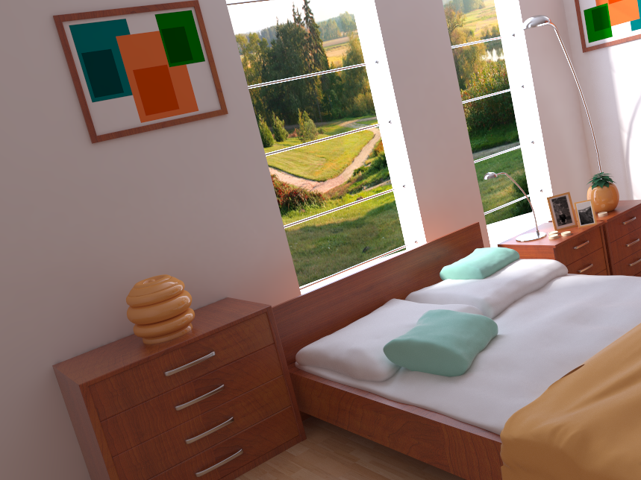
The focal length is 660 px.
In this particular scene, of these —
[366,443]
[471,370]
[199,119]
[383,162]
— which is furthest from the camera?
[383,162]

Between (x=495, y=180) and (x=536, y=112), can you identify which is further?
(x=495, y=180)

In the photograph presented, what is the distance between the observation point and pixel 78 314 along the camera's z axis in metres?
2.72

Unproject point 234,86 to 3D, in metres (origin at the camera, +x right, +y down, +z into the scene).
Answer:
(-0.40, -0.72, 3.11)

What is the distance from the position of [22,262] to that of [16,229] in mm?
130

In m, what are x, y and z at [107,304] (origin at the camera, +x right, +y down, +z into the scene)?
(-0.90, 0.27, 2.79)

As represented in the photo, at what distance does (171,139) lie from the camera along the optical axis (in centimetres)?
294

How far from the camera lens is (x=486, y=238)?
409 cm

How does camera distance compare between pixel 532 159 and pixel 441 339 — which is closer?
pixel 441 339

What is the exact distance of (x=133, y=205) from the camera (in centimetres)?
285

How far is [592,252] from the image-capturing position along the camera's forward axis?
3554 mm

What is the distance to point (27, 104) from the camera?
2.61m

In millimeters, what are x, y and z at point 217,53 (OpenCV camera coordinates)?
(-473, -859, 3062)

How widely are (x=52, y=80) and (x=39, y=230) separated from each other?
1.97 ft

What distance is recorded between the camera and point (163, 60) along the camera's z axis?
291 cm

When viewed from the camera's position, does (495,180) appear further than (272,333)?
Yes

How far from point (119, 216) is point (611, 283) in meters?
2.17

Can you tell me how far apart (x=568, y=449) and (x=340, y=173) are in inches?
171

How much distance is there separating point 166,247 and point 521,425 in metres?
1.71

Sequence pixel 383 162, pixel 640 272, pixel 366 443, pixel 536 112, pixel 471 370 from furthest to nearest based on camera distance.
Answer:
pixel 383 162 → pixel 536 112 → pixel 640 272 → pixel 366 443 → pixel 471 370

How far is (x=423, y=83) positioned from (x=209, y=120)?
1366 millimetres

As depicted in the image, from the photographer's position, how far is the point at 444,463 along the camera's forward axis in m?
2.18

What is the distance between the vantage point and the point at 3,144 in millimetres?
2561
